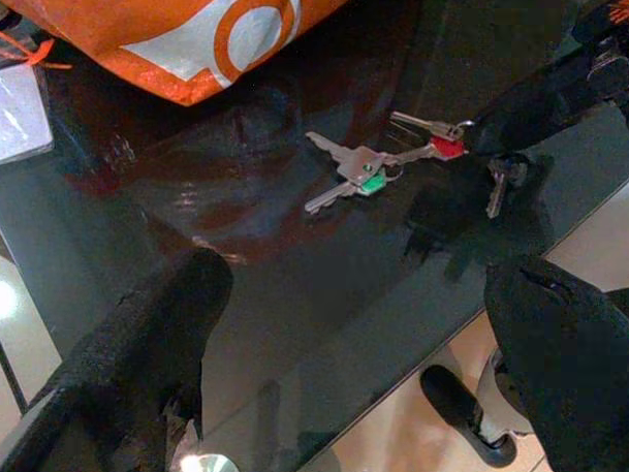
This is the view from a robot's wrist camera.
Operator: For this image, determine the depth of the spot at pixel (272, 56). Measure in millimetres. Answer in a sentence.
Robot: The distance between the lens and the spot at pixel (272, 56) is 290 mm.
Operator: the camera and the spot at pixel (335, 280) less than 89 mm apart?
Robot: no
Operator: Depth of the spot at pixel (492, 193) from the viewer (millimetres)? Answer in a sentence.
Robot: In camera coordinates, the spot at pixel (492, 193) has a depth of 242 mm.
